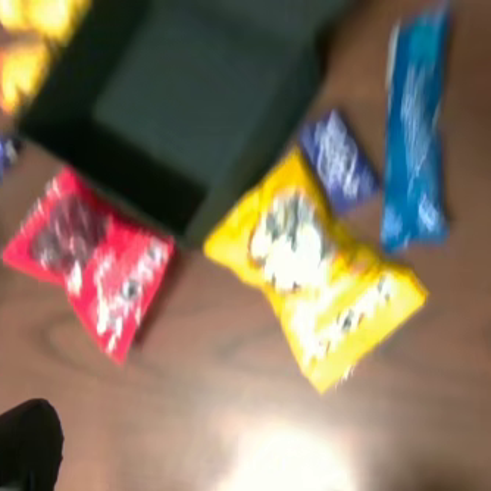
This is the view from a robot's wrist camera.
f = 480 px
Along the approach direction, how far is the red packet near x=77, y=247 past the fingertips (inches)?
Still 12.7in.
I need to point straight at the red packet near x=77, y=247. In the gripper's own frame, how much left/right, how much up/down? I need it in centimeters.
You'd move 18.6cm left and 9.4cm down.
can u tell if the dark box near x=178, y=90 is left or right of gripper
I'd say left.
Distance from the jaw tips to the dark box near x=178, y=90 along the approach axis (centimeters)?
About 40.8cm along the axis.
